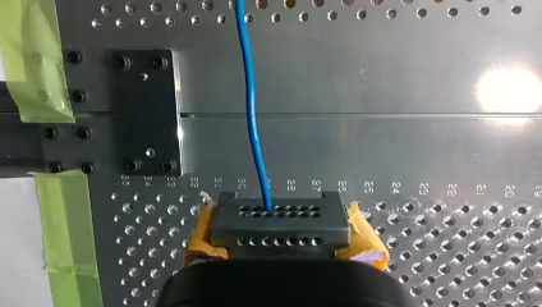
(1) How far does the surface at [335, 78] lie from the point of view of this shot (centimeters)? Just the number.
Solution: 28.1
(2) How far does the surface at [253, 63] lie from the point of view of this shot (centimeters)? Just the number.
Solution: 28.7
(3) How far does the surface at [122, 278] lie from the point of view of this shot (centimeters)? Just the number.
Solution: 34.7
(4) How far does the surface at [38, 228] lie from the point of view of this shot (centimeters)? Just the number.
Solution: 34.8
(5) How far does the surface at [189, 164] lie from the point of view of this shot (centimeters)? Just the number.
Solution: 31.3
